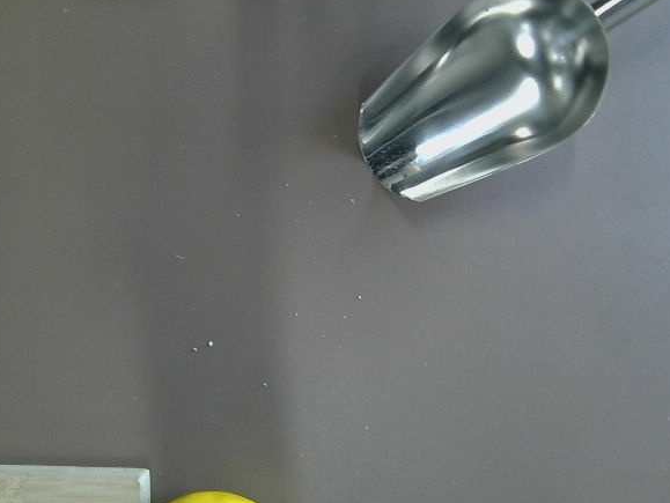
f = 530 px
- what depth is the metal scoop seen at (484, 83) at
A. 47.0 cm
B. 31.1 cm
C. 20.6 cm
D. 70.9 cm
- B.
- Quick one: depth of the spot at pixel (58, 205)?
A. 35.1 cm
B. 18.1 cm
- A.
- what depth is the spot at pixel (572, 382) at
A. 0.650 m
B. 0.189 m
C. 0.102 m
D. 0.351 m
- D.
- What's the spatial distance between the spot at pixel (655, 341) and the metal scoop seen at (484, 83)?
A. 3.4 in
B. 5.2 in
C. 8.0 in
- C.
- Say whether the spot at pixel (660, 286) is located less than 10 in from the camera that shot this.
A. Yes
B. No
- B.
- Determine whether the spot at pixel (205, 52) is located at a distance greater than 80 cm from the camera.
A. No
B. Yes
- A.
